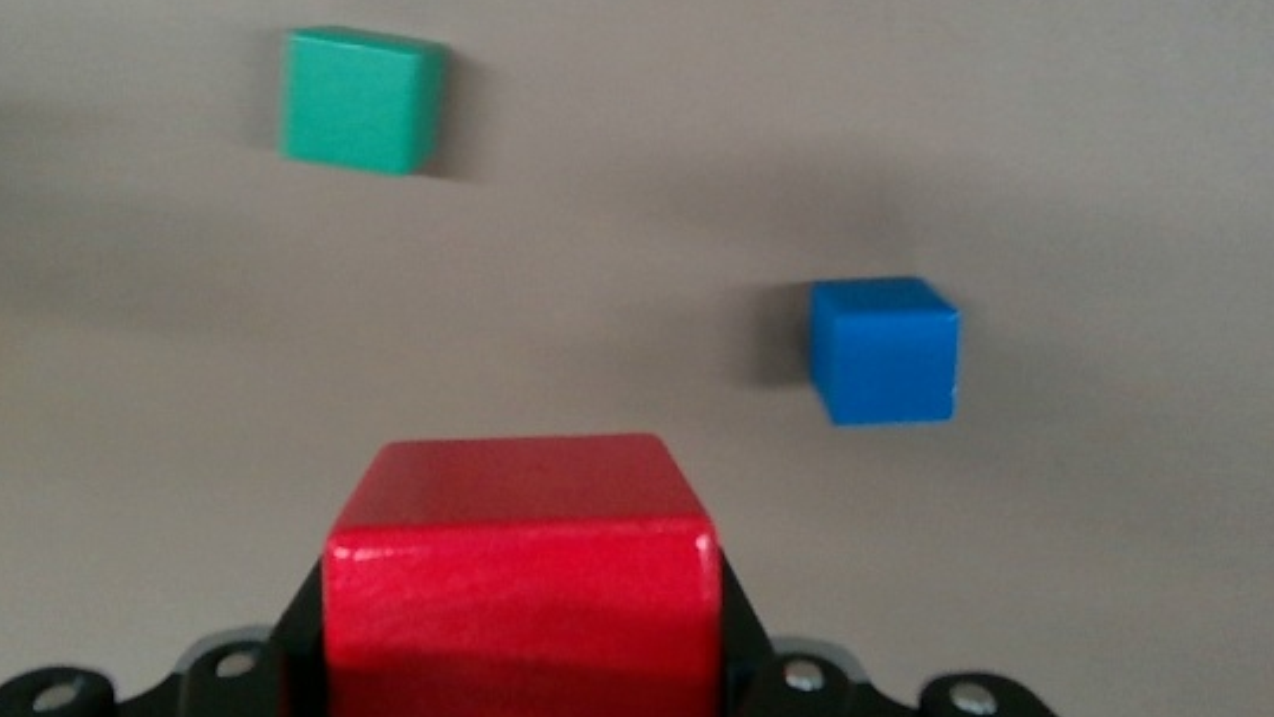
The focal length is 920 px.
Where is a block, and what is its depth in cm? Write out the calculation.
Pixel: (522, 588)
Endpoints: (325, 627), (718, 627)
Apparent span = 718 - 325 = 393 px
True span: about 5.2 cm
Depth = focal length * true span / apparent span = 920 * 5.2 / 393 = 12.2 cm
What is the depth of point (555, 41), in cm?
38.3
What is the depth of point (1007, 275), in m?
0.41
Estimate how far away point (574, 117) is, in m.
0.39
